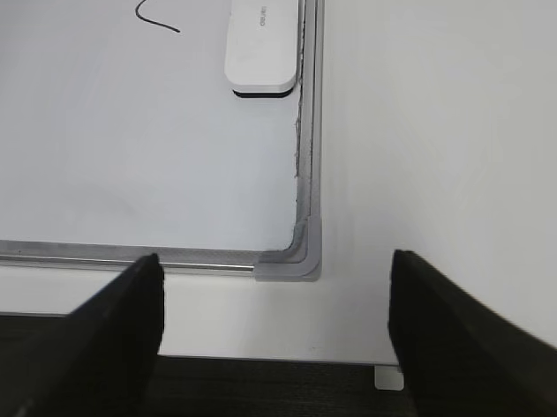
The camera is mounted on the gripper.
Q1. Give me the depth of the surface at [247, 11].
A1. Depth: 38.6 centimetres.

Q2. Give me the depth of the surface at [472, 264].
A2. Depth: 31.7 centimetres.

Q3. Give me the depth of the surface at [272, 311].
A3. Depth: 31.4 centimetres.

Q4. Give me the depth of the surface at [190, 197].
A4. Depth: 34.5 centimetres.

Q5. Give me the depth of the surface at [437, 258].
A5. Depth: 32.0 centimetres.

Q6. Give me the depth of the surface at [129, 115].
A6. Depth: 38.1 centimetres.

